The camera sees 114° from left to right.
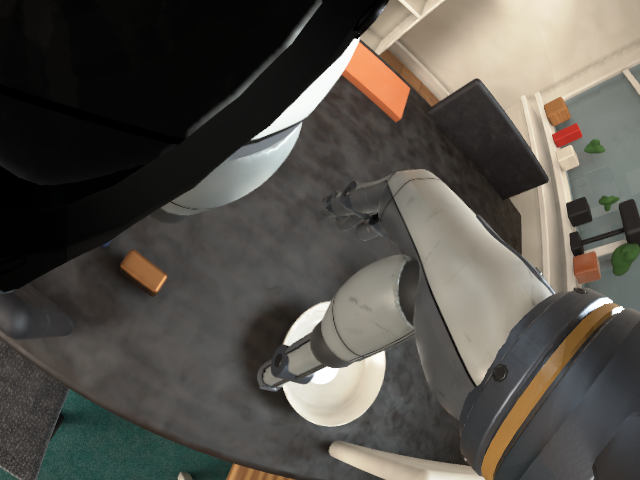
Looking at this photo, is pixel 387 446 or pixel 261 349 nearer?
pixel 261 349

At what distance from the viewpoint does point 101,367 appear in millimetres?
300

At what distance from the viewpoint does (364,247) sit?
22.55 inches

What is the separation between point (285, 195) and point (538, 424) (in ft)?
1.597

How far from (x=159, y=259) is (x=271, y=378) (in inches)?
11.45

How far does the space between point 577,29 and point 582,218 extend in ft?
5.601

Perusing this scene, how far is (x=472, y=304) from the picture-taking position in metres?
0.073

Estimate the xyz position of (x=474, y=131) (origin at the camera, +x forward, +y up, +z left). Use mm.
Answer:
(837, 320, -455)

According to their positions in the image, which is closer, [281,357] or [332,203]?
[281,357]

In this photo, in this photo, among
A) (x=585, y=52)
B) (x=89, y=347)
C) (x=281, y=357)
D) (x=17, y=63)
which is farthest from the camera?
(x=585, y=52)

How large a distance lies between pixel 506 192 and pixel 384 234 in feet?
3.174

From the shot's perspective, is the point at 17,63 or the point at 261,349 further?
the point at 261,349

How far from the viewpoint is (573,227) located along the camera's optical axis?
51.19 inches

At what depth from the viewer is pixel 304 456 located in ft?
1.327

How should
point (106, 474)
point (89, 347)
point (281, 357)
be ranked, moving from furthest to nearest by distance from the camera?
point (106, 474) > point (89, 347) > point (281, 357)

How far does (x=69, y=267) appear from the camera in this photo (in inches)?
12.11

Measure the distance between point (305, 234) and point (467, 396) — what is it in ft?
1.480

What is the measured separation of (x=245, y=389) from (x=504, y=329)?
40.0 centimetres

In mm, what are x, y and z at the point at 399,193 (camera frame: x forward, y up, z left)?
(123, 18, -31)

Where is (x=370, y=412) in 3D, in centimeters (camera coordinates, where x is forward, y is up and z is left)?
(48.7, -29.2, -8.5)

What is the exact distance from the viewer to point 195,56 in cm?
1.6

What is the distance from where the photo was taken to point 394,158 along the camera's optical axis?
695mm

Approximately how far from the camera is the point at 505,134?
797 millimetres
